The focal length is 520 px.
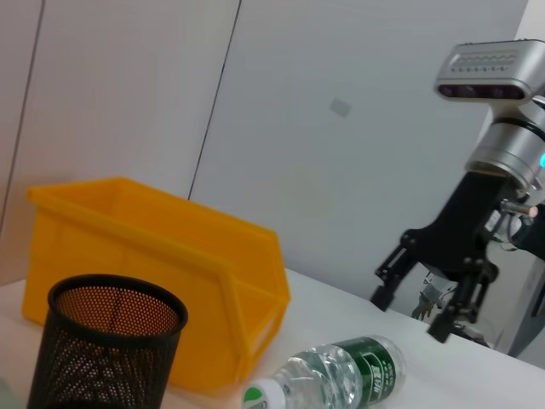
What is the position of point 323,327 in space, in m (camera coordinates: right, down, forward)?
(0.069, 0.147, 0.634)

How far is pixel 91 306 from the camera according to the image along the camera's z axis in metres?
0.348

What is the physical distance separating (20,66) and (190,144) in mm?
378

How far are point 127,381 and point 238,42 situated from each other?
631 millimetres

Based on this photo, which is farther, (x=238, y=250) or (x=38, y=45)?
(x=238, y=250)

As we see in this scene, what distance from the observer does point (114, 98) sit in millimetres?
580

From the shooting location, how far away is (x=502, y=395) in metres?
0.594

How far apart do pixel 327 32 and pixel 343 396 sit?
553 mm

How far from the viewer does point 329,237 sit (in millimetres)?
814

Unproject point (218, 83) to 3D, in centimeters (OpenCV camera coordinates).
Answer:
(-7.7, -19.8, 82.9)

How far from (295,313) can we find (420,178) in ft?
0.928

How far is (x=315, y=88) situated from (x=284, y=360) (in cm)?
43.2

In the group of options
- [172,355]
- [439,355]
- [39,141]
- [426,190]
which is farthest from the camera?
[426,190]

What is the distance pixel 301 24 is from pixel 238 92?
140mm

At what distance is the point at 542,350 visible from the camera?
6.041ft

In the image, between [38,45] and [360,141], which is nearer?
[38,45]

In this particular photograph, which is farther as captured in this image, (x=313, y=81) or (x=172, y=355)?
(x=313, y=81)

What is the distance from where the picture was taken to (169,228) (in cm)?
54.3

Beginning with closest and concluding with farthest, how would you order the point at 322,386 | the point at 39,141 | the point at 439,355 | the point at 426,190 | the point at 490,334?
1. the point at 322,386
2. the point at 39,141
3. the point at 439,355
4. the point at 426,190
5. the point at 490,334

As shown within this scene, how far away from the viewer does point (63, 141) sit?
0.525m

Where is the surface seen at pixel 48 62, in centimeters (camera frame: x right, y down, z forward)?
(-19.7, -13.0, 47.1)

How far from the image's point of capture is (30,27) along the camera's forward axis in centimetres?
44.0

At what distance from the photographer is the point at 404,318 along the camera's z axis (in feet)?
2.438
